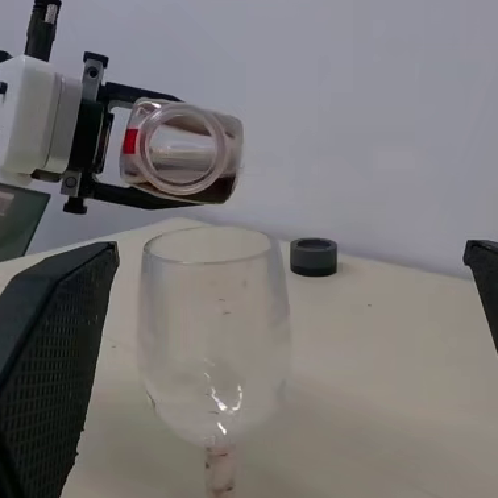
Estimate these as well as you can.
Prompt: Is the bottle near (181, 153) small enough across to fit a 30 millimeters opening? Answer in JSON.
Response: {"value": false}

